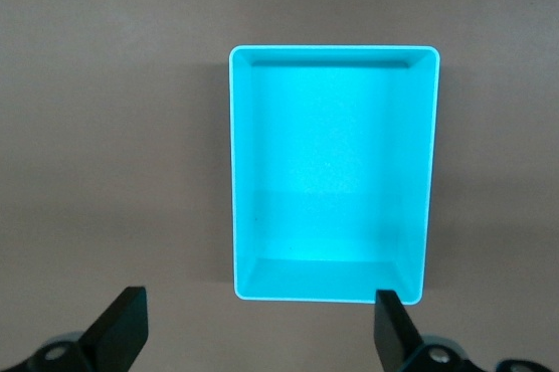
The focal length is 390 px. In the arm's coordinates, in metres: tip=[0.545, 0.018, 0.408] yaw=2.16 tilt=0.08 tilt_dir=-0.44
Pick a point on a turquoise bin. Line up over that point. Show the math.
Turquoise bin: at (333, 122)
Going straight down, the gripper lands at: (298, 153)
Gap right in the picture ≈ 0.051 m
Gap up in the picture ≈ 0.045 m
Picture right, in the arm's axes = (cos(yaw), sin(yaw)) = (cos(2.16), sin(2.16)) = (-0.556, 0.831)
Picture up, in the arm's axes = (-sin(yaw), cos(yaw)) = (-0.831, -0.556)
Move = gap right × picture right + gap up × picture up = 0.051 × (-0.556, 0.831) + 0.045 × (-0.831, -0.556) = (-0.066, 0.017) m
Target = tip + move = (0.545, 0.018) + (-0.066, 0.017) = (0.479, 0.035) m
Length of the move = √((-0.066)² + 0.017²) = 0.068 m
Lined up before moving (within 0.02 m)? 0.068 ≥ 0.02, so no
